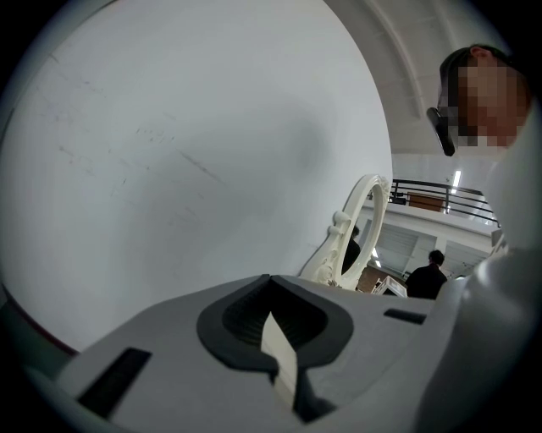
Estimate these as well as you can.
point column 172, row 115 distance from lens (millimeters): 160
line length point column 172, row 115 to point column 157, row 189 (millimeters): 137
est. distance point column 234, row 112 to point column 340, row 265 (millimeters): 636
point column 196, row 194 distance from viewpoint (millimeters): 216
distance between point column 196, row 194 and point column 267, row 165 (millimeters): 163
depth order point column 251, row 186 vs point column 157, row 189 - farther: point column 251, row 186
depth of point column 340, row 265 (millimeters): 489
